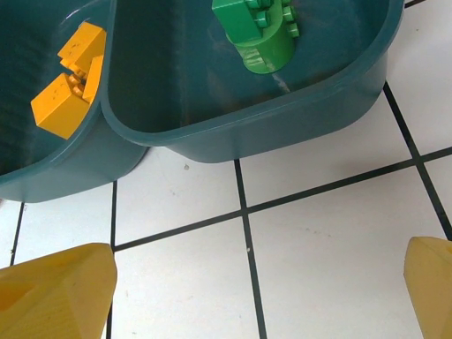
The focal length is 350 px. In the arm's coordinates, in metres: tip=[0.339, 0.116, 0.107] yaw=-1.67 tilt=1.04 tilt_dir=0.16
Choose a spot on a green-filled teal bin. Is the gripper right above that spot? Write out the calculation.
Green-filled teal bin: pixel (181, 92)
Spot straight below the gripper: (338, 291)
Error right in the picture ≈ -0.093 m
Error up in the picture ≈ 0.136 m
Picture right, in the arm's axes = (cos(yaw), sin(yaw)) = (cos(-1.67), sin(-1.67)) = (-0.099, -0.995)
Picture up, in the arm's axes = (-sin(yaw), cos(yaw)) = (0.995, -0.099)
Move = error right × picture right + error up × picture up = -0.093 × (-0.099, -0.995) + 0.136 × (0.995, -0.099) = (0.145, 0.079) m
Goal = tip + move = (0.339, 0.116) + (0.145, 0.079) = (0.484, 0.195) m
Distance to move = √(0.145² + 0.079²) = 0.165 m
Lined up (within 0.02 m)? 0.165 ≥ 0.02, so no
